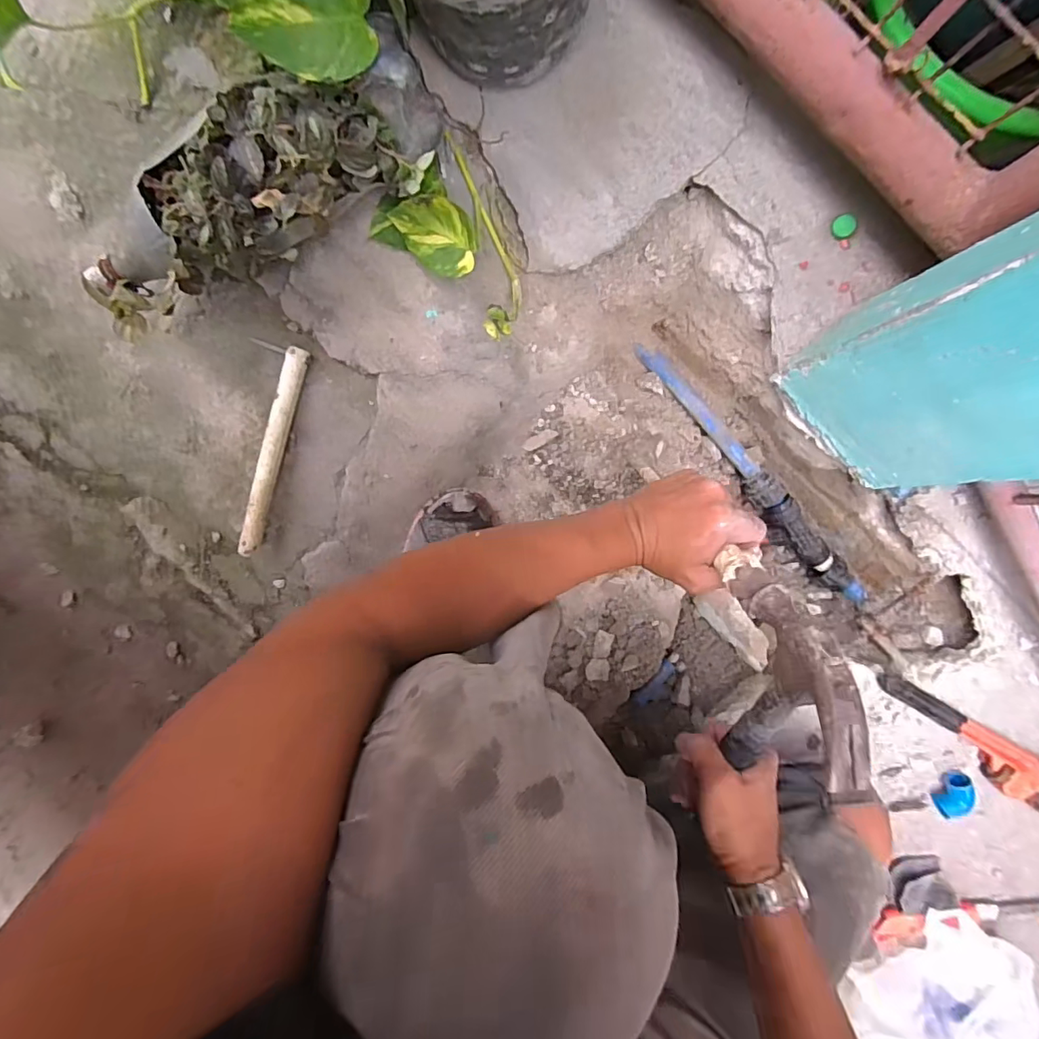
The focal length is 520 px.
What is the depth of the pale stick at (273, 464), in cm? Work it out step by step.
Edge pixels: (300, 347), (245, 556)
Real span ≈ 22.5 cm
Apparent span = √((300 − 245)² + (556 − 347)²) = 216 px
Depth = focal length × real span / apparent span = 520 × 22.5 / 216 = 54.2 cm
